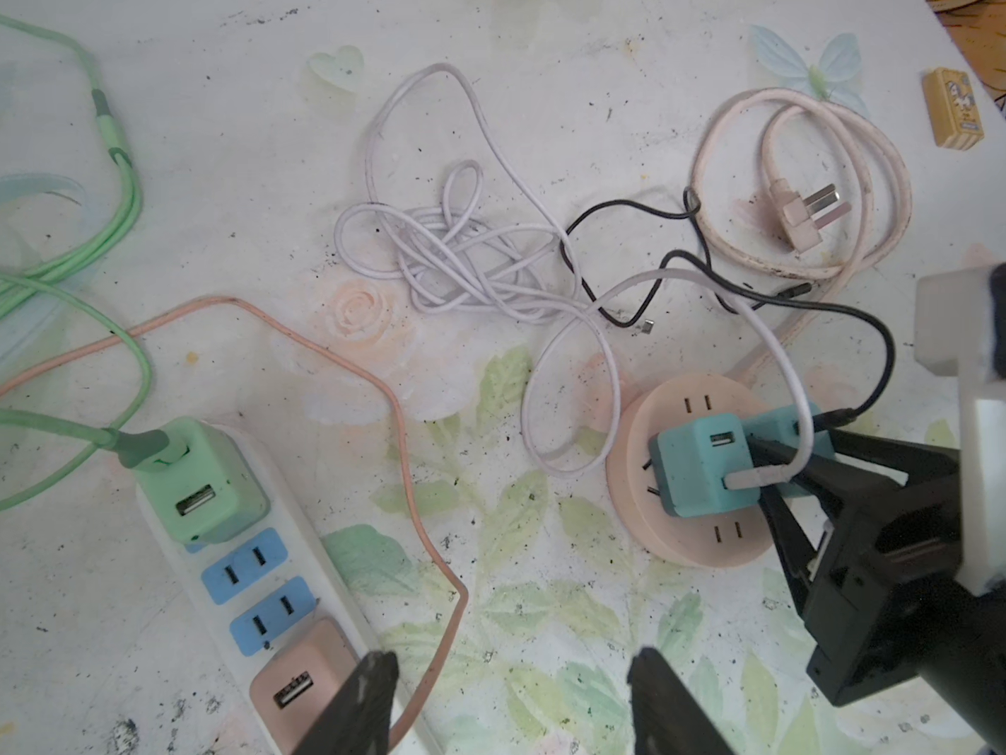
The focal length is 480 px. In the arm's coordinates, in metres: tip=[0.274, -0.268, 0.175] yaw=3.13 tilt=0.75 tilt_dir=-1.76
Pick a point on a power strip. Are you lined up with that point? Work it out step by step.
Power strip: pixel (242, 577)
Going straight down, the gripper lands at: (457, 603)
Gap right in the picture ≈ -0.096 m
Gap up in the picture ≈ 0.014 m
Picture right, in the arm's axes = (cos(yaw), sin(yaw)) = (cos(3.13), sin(3.13)) = (-1.000, 0.012)
Picture up, in the arm's axes = (-sin(yaw), cos(yaw)) = (-0.012, -1.000)
Move = gap right × picture right + gap up × picture up = -0.096 × (-1.000, 0.012) + 0.014 × (-0.012, -1.000) = (0.096, -0.015) m
Target = tip + move = (0.274, -0.268) + (0.096, -0.015) = (0.370, -0.283) m
Distance to move = √(0.096² + (-0.015)²) = 0.097 m
Lined up (within 0.02 m)? 0.097 ≥ 0.02, so no
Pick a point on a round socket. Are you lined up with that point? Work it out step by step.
Round socket: pixel (688, 543)
Going straight down, the gripper lands at: (457, 603)
Gap right in the picture ≈ 0.119 m
Gap up in the picture ≈ 0.027 m
Picture right, in the arm's axes = (cos(yaw), sin(yaw)) = (cos(3.13), sin(3.13)) = (-1.000, 0.012)
Picture up, in the arm's axes = (-sin(yaw), cos(yaw)) = (-0.012, -1.000)
Move = gap right × picture right + gap up × picture up = 0.119 × (-1.000, 0.012) + 0.027 × (-0.012, -1.000) = (-0.119, -0.026) m
Target = tip + move = (0.274, -0.268) + (-0.119, -0.026) = (0.155, -0.294) m
Distance to move = √((-0.119)² + (-0.026)²) = 0.122 m
Lined up (within 0.02 m)? 0.122 ≥ 0.02, so no
